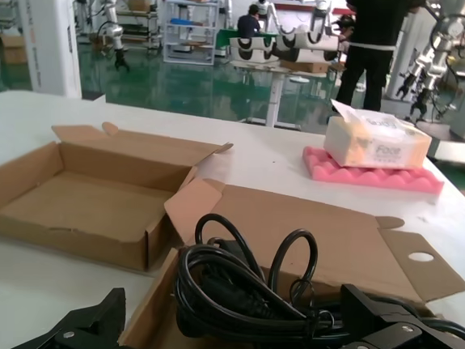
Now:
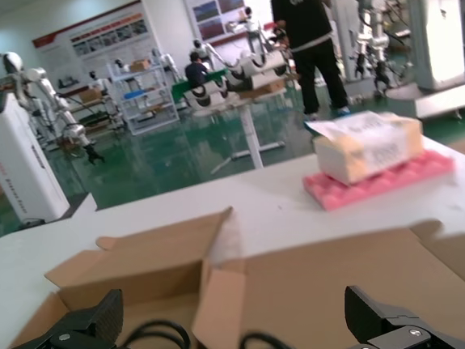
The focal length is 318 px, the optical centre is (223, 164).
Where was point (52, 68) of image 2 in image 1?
out of view
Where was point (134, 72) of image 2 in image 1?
[189, 0]
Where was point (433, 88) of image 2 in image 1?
[463, 137]
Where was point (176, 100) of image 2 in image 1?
[218, 45]
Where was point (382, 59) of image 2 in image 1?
[430, 88]
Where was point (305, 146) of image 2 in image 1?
hidden
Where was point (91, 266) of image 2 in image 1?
[92, 138]
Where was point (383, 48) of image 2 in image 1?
[436, 78]
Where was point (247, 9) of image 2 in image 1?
out of view
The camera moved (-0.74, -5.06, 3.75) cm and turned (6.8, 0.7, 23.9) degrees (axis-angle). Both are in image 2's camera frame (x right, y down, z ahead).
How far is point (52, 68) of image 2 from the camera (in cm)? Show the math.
Match in image 1: out of view, so can't triangulate
Estimated depth ≈ 617.2 cm
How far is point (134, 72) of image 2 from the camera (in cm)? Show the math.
Match in image 1: (189, 0)
Lens distortion: small
With the camera's turn undone = (189, 0) rotated by (-6.8, -0.7, -23.9) degrees = (134, 71)
Parallax in y = 71 - 72 = -1 px, too small to triangulate
Estimated depth ≈ 579.9 cm
